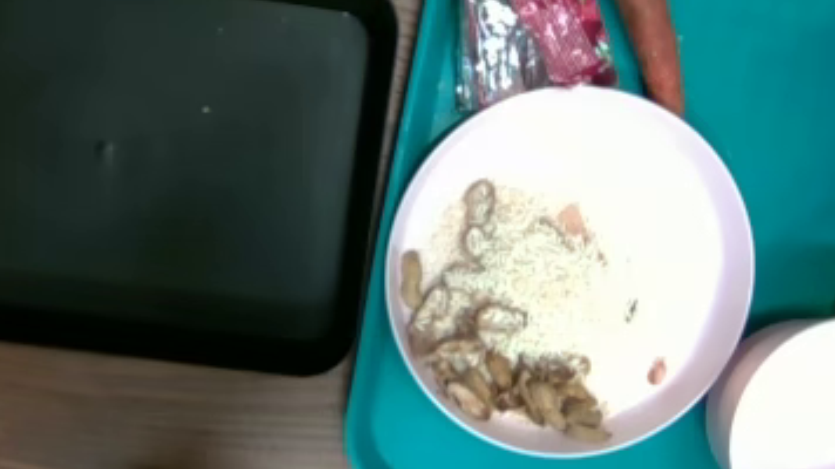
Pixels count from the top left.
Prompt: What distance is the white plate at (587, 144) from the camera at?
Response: 38.2 cm

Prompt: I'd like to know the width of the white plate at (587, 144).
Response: 18.6 cm

